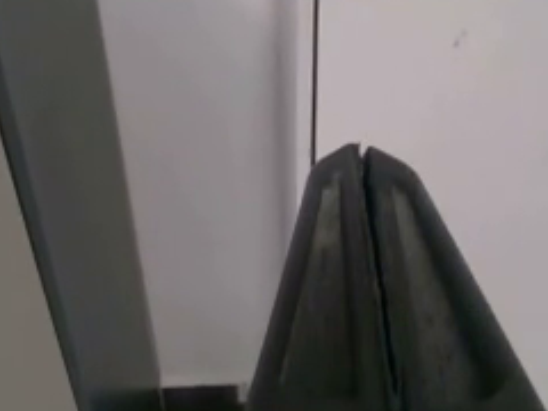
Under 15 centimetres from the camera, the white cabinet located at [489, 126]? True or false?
false
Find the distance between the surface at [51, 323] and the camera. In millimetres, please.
463 millimetres or so.
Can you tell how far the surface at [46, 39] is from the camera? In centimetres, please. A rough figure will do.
I'd estimate 44 centimetres.
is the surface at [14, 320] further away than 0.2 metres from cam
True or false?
true
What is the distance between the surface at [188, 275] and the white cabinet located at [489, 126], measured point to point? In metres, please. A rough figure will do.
They're about 0.44 metres apart.
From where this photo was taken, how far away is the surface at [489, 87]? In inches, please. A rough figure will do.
Looks like 15 inches.
